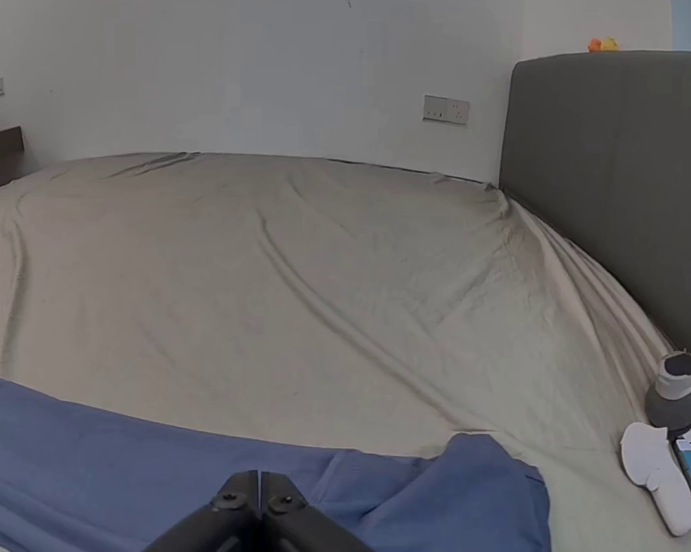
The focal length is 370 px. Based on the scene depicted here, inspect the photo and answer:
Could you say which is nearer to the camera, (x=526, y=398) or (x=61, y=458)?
(x=61, y=458)

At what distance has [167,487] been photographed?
0.656 ft

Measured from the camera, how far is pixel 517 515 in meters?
0.21

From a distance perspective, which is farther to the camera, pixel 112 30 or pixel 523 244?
pixel 112 30

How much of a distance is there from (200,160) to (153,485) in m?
1.31

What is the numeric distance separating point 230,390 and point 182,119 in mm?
1393

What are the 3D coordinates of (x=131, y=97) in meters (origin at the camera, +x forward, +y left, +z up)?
(1.298, 0.855, 0.795)

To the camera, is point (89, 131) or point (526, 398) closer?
point (526, 398)

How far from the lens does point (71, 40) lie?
1143 mm

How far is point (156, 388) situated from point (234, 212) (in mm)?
529

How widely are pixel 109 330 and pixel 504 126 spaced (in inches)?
58.39

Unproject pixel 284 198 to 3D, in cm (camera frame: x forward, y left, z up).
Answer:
(88.9, 14.3, 18.9)

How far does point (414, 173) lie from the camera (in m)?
1.36

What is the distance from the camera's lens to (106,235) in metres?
0.62

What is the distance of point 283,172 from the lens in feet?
3.79

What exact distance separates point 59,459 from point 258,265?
15.92 inches

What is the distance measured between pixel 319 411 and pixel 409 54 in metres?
1.36

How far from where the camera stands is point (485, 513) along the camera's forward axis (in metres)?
0.21

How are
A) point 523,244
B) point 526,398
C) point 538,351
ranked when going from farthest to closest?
point 523,244, point 538,351, point 526,398

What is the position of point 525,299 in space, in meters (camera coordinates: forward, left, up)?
(0.563, -0.291, -0.031)

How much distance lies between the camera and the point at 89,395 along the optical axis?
11.18 inches

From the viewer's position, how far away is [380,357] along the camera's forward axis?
39.7cm

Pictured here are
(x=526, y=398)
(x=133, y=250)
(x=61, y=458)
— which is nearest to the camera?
(x=61, y=458)
